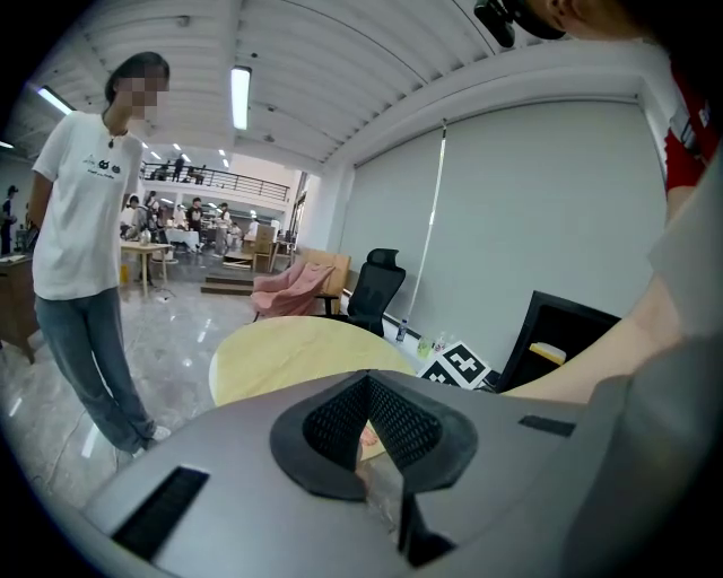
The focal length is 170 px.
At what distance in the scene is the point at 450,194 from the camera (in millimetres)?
1268

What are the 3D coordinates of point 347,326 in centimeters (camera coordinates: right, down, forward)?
(-7.6, 17.8, 73.9)

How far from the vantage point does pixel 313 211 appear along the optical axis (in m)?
3.514

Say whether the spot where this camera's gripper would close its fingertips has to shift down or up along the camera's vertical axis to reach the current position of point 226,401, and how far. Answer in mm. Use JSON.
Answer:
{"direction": "down", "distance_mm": 171}

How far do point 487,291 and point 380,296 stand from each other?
809 millimetres

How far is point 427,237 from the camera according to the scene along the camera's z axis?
57.37 inches

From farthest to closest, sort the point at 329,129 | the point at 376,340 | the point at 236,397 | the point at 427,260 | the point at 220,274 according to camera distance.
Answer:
the point at 220,274 → the point at 329,129 → the point at 427,260 → the point at 376,340 → the point at 236,397

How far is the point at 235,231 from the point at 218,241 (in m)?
0.473

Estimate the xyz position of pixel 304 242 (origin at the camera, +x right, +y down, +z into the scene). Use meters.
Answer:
(-1.413, -1.043, 3.834)

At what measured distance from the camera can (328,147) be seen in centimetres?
258.9

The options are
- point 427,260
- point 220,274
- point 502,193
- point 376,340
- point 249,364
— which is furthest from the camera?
point 220,274

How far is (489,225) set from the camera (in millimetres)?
1016

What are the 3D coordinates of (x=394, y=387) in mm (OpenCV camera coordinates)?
(16, 55, 84)

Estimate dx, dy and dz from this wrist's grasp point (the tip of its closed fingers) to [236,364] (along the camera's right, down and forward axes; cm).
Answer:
(-32.5, 14.0, 23.6)

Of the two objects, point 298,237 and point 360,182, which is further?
point 298,237

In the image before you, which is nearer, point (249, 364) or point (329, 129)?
point (249, 364)

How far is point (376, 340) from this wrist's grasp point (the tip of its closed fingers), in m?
0.592

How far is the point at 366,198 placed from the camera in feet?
7.510

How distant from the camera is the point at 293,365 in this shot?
16.36 inches

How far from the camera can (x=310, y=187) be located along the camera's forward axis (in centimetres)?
371.2

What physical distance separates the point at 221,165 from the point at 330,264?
13.039 feet

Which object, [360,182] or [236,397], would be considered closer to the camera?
[236,397]

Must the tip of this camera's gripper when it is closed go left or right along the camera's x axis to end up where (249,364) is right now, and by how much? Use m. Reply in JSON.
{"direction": "left", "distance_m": 0.299}

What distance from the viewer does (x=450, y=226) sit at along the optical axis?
1275 millimetres

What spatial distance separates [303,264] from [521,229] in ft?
7.162

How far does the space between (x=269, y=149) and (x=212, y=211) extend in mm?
2134

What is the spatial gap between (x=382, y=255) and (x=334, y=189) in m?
1.982
